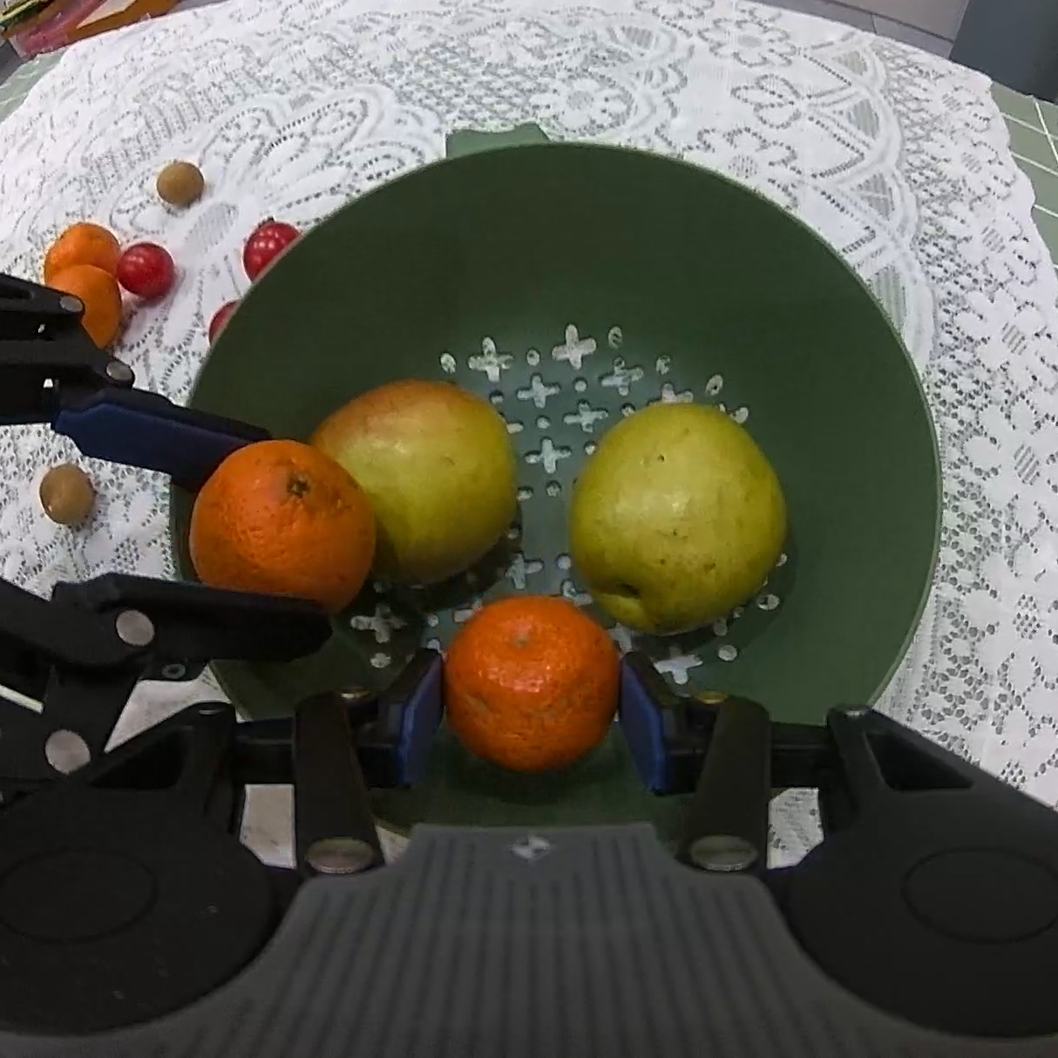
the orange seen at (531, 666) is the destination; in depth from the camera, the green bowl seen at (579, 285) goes closer
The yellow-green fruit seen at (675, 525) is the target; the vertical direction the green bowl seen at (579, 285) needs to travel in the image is down.
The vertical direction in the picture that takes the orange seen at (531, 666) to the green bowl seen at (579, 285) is up.
